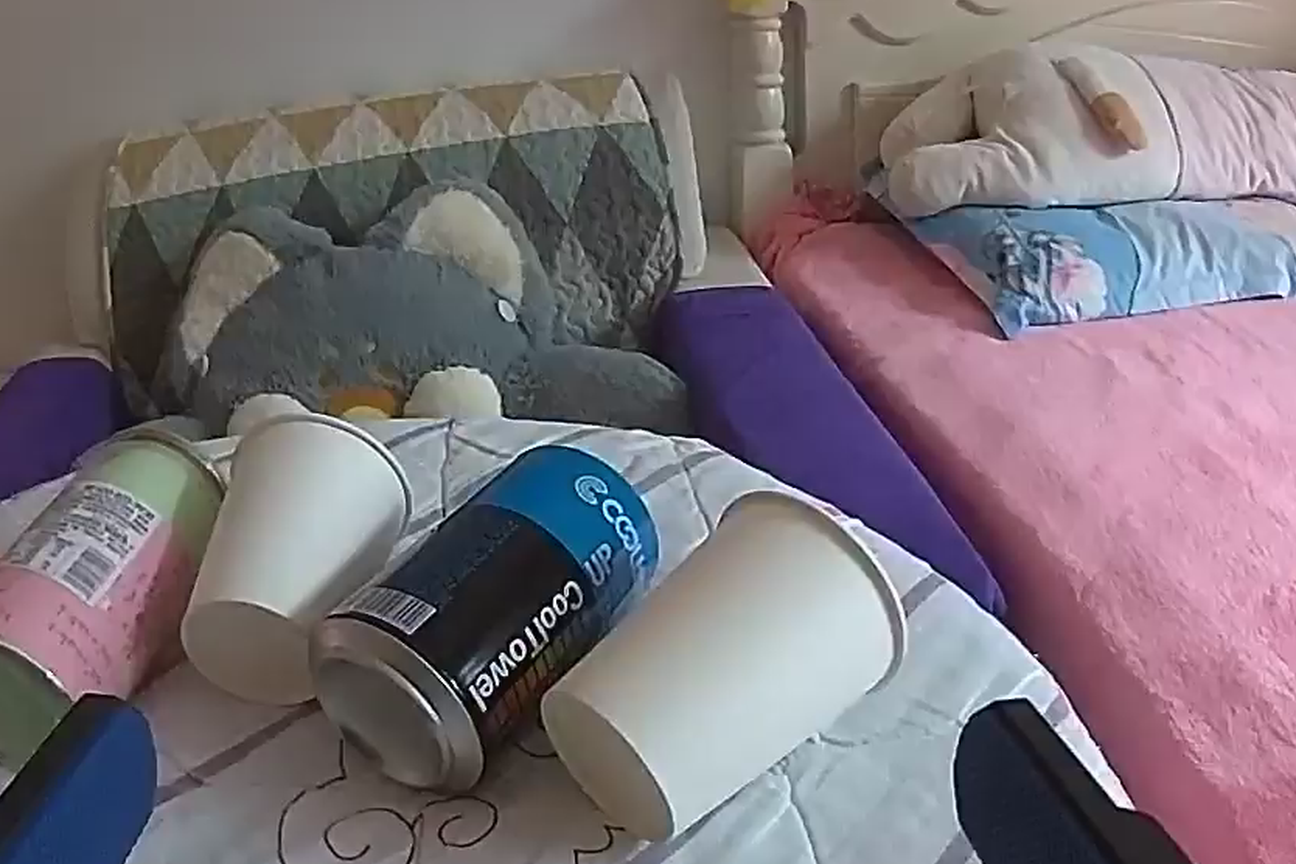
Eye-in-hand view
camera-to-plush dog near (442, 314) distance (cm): 92.9
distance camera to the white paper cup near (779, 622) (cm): 24.7
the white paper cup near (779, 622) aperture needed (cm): 5.8
